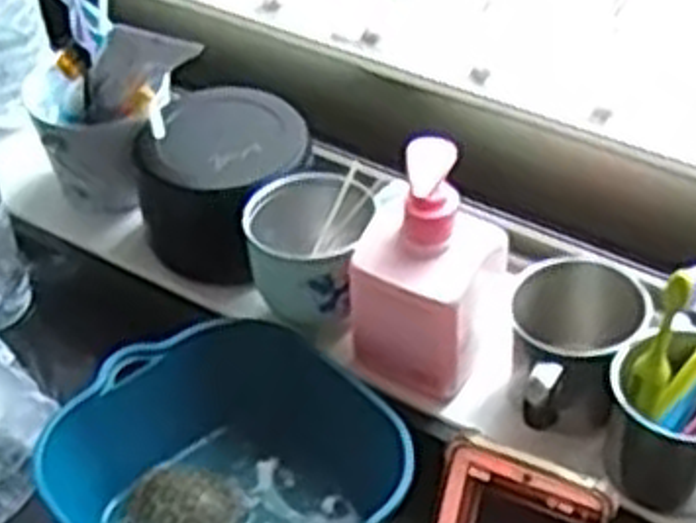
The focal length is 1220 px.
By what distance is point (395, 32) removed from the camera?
3.340 feet

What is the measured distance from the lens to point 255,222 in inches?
28.61

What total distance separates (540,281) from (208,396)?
20.6 cm

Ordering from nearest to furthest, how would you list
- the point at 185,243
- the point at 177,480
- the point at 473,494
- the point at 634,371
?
1. the point at 473,494
2. the point at 634,371
3. the point at 177,480
4. the point at 185,243

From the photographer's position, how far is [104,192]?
0.827 metres

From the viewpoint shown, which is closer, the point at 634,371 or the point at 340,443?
the point at 634,371

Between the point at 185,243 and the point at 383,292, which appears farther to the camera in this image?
the point at 185,243

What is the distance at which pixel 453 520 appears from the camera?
1.878 ft

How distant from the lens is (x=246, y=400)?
2.381 ft

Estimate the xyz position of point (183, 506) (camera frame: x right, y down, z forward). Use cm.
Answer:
(-9.3, 13.9, 68.3)

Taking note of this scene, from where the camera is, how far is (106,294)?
0.908m

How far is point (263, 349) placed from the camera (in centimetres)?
72.2

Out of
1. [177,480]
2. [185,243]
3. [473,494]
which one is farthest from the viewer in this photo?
[185,243]

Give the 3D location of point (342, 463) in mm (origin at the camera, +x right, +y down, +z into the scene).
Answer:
(-4, 123, 738)

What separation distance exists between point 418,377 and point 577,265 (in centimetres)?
11.1

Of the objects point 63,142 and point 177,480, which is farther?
point 63,142

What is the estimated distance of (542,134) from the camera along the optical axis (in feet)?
2.734

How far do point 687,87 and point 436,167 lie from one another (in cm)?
32.8

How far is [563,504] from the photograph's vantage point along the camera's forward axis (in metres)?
0.545

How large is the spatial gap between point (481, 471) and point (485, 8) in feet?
1.590

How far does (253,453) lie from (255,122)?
0.679 ft

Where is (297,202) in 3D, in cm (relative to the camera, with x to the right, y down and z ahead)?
(-3.1, -3.5, 73.1)

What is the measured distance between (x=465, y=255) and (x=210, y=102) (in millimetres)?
214
